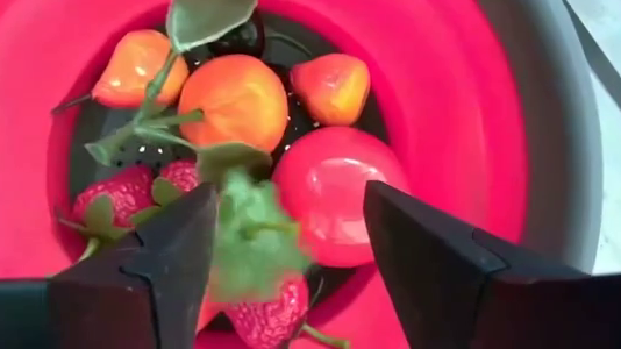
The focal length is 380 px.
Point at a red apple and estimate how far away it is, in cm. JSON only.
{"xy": [329, 189], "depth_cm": 13.6}
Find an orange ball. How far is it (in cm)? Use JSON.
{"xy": [237, 101], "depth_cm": 13.2}
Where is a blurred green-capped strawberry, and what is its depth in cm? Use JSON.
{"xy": [264, 278], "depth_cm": 13.0}
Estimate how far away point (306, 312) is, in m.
0.142
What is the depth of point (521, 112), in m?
0.120
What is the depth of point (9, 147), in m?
0.123
